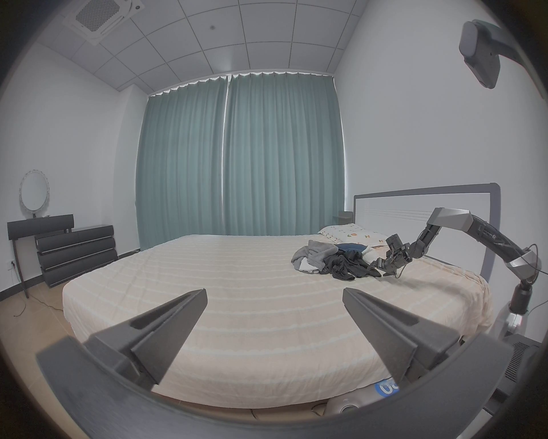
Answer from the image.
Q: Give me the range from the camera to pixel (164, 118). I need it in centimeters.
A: 181.6
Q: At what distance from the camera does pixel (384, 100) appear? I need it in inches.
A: 34.9
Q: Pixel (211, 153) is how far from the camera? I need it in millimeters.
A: 1885
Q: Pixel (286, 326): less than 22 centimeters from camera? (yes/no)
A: no
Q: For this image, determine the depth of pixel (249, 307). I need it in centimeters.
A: 44.4
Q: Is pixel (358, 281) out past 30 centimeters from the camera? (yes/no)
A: yes
